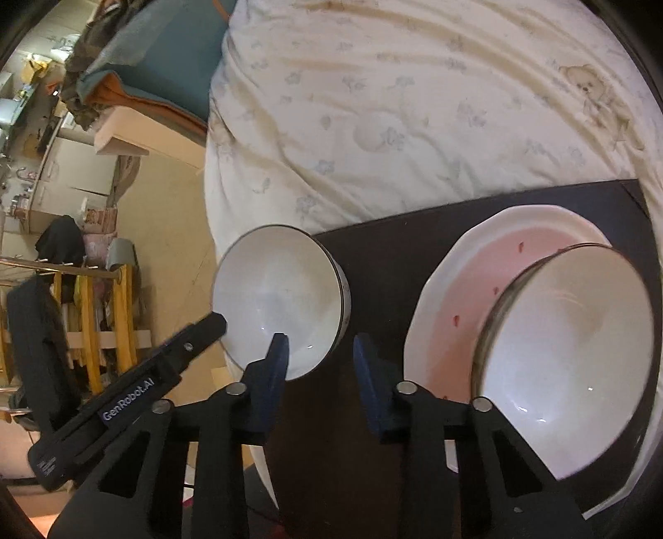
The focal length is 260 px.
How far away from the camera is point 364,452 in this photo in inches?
7.64

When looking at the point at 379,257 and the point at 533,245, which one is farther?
the point at 379,257

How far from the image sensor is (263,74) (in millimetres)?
267

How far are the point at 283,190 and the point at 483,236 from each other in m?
0.191

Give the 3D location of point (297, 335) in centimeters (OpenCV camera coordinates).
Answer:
(-2.0, 5.1, 21.6)

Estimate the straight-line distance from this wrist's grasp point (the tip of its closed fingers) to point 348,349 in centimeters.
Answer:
8.8

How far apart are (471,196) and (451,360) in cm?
13.2

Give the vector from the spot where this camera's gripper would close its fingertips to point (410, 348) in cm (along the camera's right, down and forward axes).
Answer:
(5.3, 0.8, 1.6)

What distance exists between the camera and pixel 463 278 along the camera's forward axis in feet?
0.478

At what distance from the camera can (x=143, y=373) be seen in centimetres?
9.1

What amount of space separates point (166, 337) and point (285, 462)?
3.643 ft

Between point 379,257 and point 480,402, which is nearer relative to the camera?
point 480,402

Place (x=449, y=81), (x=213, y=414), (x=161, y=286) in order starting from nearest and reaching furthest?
(x=213, y=414) < (x=449, y=81) < (x=161, y=286)

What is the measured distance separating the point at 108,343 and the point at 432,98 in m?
1.649

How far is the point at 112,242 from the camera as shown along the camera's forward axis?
1.176m

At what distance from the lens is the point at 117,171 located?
1.652 metres

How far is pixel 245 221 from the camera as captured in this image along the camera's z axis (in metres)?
0.263

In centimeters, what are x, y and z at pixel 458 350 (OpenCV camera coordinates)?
(9.5, 5.1, 15.4)

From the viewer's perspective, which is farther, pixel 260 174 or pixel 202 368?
pixel 202 368

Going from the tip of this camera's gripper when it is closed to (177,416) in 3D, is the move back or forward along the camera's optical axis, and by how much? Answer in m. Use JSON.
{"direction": "back", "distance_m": 0.064}

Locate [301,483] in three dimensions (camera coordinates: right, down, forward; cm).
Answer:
(-2.2, 23.4, 21.7)

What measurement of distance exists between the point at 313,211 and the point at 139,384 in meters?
0.197

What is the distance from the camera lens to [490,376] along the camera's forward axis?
0.258 ft

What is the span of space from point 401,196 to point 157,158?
1.714m

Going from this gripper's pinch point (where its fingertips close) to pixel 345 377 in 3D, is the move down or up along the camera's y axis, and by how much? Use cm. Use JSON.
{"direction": "down", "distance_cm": 5.2}

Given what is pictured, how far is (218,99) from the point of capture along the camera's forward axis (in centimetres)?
28.7

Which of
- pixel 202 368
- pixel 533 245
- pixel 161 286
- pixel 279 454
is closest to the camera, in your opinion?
pixel 533 245
